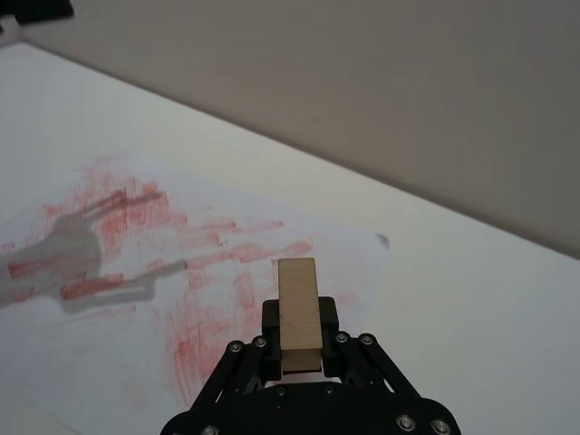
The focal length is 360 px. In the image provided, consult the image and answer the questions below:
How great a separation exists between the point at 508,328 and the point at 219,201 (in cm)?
24.2

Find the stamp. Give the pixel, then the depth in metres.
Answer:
[299, 313], 0.165 metres

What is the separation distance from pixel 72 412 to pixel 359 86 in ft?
0.989

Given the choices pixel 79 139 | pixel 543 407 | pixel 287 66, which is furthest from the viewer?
pixel 79 139

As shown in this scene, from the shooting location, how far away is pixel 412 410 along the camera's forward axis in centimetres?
10.2

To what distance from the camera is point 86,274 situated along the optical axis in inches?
10.12

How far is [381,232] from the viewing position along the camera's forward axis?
0.982 feet

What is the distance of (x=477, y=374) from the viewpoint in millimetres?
221

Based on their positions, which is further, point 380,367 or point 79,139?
point 79,139

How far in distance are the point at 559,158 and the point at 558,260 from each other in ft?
0.280

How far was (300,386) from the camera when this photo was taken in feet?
0.370

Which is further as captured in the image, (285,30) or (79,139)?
(79,139)

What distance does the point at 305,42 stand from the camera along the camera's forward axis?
0.988 feet

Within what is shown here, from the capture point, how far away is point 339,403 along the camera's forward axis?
0.346 feet

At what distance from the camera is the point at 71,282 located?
25.2cm

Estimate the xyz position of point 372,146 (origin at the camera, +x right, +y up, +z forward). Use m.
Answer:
(0.077, 0.067, 0.332)

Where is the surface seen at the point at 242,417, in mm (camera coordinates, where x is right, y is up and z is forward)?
(-13, -57, 101)

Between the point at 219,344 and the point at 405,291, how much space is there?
5.36 inches
